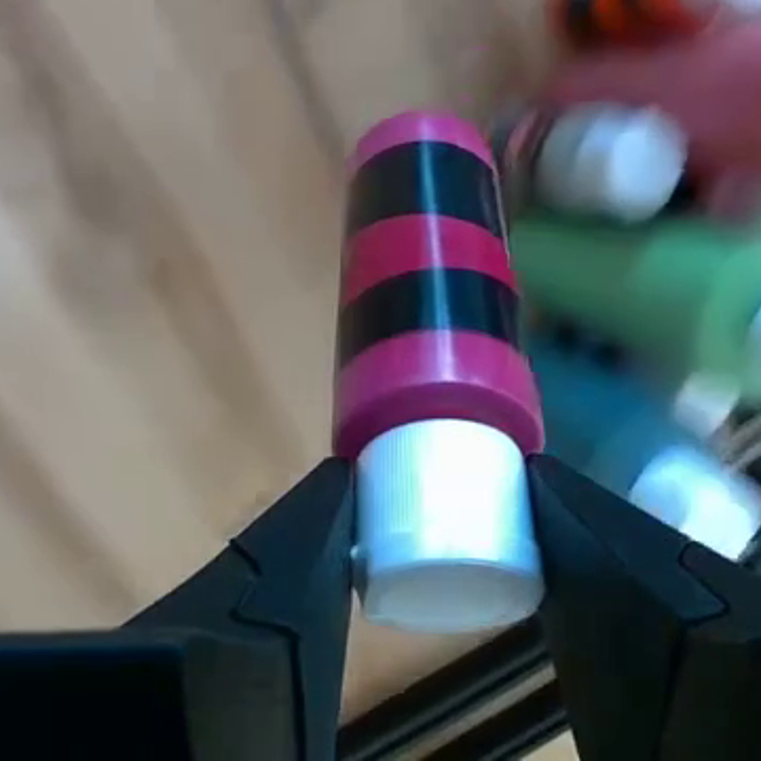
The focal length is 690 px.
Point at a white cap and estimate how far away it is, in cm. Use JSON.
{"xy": [449, 559], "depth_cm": 8.7}
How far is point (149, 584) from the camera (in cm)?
32.0
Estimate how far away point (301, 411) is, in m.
0.32
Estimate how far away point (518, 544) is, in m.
0.09
